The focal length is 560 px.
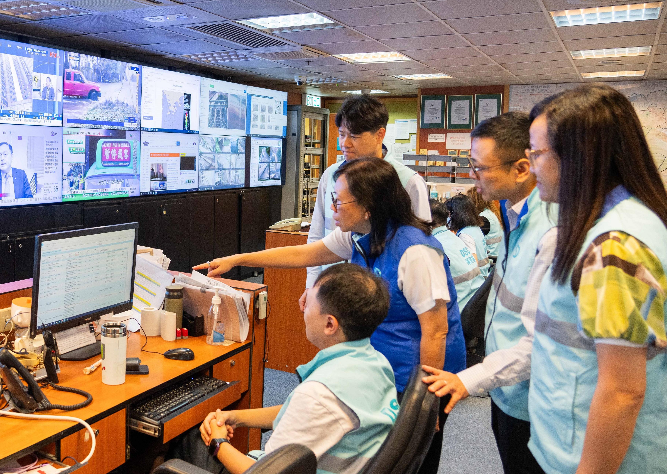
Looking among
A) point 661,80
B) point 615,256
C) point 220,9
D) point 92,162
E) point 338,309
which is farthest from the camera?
point 661,80

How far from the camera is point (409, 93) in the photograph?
9063 millimetres

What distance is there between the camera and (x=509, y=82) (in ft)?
24.3

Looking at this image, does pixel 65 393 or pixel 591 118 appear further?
pixel 65 393

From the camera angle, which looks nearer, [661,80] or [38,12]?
[38,12]

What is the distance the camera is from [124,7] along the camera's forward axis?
4002 millimetres

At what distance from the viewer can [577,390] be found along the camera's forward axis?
1.02m

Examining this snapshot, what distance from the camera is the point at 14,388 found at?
1475mm

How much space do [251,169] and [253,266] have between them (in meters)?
5.01

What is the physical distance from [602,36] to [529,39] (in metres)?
0.57

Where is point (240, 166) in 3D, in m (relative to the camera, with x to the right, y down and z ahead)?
(-1.15, -0.88, 6.95)

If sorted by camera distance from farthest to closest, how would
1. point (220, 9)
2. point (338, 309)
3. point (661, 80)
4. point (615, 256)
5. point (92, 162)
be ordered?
point (661, 80)
point (92, 162)
point (220, 9)
point (338, 309)
point (615, 256)

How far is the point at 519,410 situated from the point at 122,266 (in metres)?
1.44

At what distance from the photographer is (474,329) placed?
3.13 m

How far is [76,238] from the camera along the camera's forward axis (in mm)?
1844

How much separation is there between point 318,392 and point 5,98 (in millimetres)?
4065

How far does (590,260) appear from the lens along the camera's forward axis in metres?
0.94

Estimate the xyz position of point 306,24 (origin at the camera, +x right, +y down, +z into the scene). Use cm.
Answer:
(-22, -173, 454)

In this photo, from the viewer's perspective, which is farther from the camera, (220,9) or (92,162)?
(92,162)

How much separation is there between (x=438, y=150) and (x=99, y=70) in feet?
16.2

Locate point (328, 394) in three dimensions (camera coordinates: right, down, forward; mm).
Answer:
(-11, 346, 1236)

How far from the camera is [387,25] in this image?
174 inches

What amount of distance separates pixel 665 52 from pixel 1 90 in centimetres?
571
